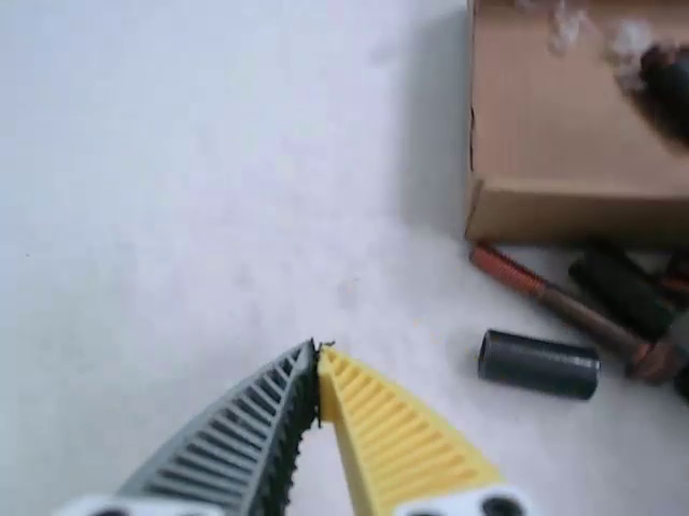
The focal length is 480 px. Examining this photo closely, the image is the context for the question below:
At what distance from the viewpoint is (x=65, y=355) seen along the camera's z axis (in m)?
0.19

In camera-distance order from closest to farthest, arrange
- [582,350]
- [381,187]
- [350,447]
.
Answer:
1. [350,447]
2. [582,350]
3. [381,187]

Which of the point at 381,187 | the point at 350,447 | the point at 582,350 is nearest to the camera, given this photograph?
the point at 350,447

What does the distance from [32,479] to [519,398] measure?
171 millimetres

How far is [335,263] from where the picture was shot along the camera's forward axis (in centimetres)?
19.3

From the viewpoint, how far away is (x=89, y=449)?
0.564 feet

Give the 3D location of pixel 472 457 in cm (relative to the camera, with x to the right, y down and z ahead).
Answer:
(2.3, 3.6, 8.7)

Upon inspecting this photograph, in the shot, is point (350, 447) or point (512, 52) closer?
point (350, 447)

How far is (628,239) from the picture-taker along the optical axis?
0.18 m

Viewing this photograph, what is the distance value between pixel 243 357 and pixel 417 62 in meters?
0.16

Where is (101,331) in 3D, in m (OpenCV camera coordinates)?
(-0.095, 0.029, 0.191)

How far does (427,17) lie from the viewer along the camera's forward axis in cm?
25.2

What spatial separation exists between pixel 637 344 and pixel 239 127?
0.19 m

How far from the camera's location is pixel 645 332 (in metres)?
0.16

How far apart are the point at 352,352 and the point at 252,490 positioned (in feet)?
0.32

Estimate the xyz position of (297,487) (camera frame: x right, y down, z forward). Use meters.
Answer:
(-0.015, 0.074, 0.159)

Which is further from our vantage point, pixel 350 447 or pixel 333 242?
pixel 333 242

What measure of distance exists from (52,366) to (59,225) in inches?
2.56

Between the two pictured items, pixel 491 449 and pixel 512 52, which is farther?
pixel 512 52

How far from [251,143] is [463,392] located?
14.4 cm

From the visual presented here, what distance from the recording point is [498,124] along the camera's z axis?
211 mm

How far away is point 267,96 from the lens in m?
0.24

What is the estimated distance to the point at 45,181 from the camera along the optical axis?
9.03 inches
